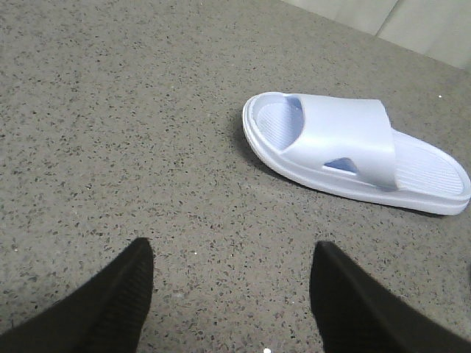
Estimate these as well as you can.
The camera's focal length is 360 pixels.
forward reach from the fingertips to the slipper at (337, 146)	18.3 cm
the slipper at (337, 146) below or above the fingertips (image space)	above
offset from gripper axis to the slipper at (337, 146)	8.6 cm to the right, then 2.0 cm down
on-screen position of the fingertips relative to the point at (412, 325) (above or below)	above
